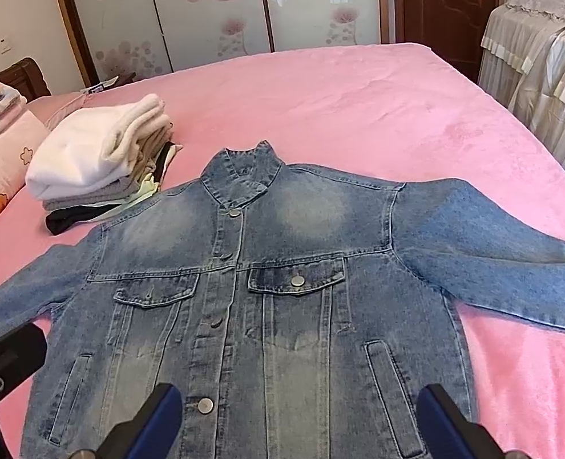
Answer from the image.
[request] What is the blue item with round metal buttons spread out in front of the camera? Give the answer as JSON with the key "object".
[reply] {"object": "denim jacket"}
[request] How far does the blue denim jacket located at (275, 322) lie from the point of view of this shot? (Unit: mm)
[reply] 386
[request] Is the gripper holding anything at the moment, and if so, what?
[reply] No, the gripper's fingers are apart and nothing is visibly held between them.
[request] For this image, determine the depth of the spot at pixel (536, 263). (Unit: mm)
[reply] 372
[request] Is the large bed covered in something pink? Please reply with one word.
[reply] Yes
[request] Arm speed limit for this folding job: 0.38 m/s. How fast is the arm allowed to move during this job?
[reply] The arm may move at up to 0.38 m/s.
